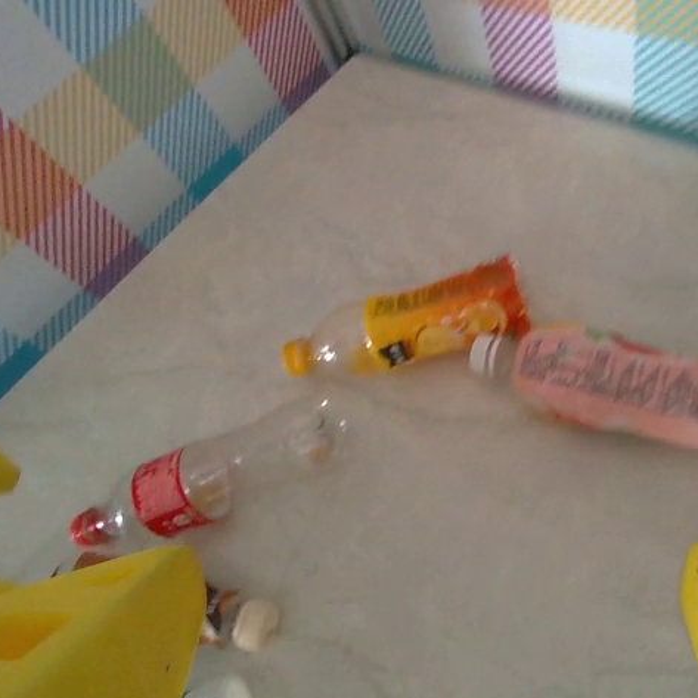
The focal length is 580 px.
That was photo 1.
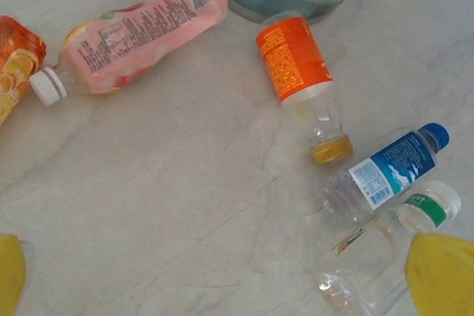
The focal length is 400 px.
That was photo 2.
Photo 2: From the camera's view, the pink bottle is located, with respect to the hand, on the left.
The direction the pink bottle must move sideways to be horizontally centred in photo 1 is left.
